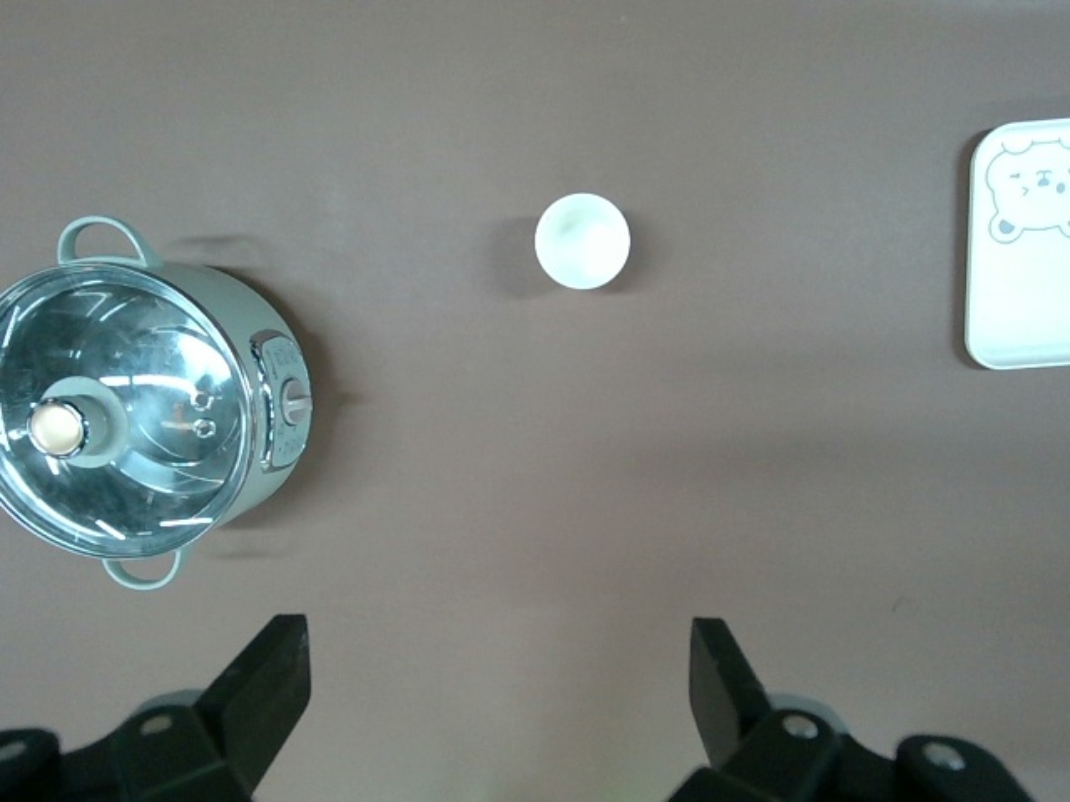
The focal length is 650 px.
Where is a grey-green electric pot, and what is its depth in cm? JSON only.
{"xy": [157, 388], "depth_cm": 55.6}
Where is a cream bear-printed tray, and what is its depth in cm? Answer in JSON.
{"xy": [1020, 176], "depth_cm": 58.5}
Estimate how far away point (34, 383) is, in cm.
52.3
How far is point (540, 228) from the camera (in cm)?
52.7
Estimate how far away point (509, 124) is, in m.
0.596
